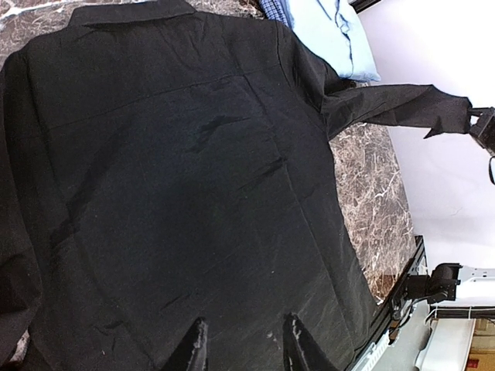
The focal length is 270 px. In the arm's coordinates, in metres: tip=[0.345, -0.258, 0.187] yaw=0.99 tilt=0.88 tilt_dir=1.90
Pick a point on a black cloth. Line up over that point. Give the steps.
Black cloth: pixel (168, 192)
Spot straight below the gripper: (139, 280)
Offset right in the image ≈ 0.027 m
Offset up in the image ≈ 0.086 m
Image right, in the arm's axes = (cos(yaw), sin(yaw)) = (cos(0.99), sin(0.99)) = (0.549, 0.836)
Image up, in the arm's axes = (-sin(yaw), cos(yaw)) = (-0.836, 0.549)
Move = offset right × image right + offset up × image up = 0.027 × (0.549, 0.836) + 0.086 × (-0.836, 0.549) = (-0.057, 0.070) m
Goal = tip + move = (0.345, -0.258) + (-0.057, 0.070) = (0.288, -0.188) m
Distance to move = √((-0.057)² + 0.070²) = 0.090 m
Lined up before the move (within 0.02 m)? 0.090 ≥ 0.02, so no
